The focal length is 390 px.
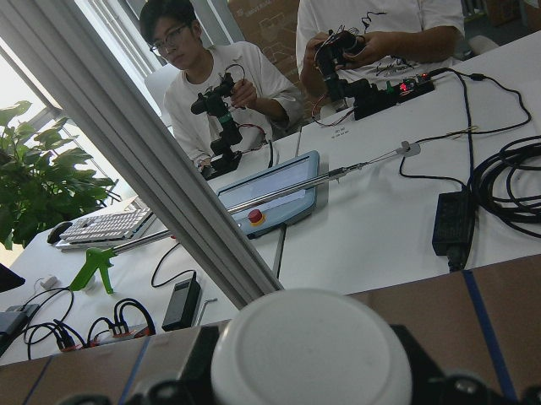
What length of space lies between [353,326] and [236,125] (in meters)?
1.030

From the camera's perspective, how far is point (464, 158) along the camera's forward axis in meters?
0.706

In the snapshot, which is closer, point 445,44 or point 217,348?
point 217,348

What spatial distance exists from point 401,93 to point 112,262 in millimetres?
874

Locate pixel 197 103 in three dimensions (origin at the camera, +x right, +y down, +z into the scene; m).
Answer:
(-0.206, -0.274, 1.083)

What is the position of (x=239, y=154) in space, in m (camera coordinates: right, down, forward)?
(-0.098, -0.144, 1.182)

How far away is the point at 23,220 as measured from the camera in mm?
2615

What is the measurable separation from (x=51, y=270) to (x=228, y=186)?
675 mm

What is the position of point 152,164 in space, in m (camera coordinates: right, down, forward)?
(-0.115, -0.037, 0.377)

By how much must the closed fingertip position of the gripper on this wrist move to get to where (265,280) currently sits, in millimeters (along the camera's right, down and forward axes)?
(-20, 36, 309)

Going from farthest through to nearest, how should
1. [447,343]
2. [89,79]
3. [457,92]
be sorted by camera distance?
[457,92] → [447,343] → [89,79]

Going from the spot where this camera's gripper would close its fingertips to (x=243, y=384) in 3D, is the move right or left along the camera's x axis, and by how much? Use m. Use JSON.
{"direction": "left", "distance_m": 0.020}

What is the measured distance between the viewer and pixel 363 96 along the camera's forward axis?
3.254 ft

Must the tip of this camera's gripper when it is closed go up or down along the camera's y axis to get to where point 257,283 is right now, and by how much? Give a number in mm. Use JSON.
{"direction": "down", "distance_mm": 38}

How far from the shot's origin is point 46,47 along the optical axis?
12.44 inches

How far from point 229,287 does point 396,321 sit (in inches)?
7.85

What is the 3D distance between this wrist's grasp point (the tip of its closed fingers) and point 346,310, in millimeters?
39

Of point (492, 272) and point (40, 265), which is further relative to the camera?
point (40, 265)

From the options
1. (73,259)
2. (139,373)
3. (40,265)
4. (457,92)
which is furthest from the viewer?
(40,265)

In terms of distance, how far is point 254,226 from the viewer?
803 mm

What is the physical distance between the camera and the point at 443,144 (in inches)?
30.09

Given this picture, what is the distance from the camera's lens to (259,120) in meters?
1.447

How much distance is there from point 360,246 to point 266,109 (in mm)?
843

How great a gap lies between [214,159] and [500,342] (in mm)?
911

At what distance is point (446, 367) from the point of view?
0.383m

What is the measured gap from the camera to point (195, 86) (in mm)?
1440

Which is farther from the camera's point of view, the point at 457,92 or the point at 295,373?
the point at 457,92
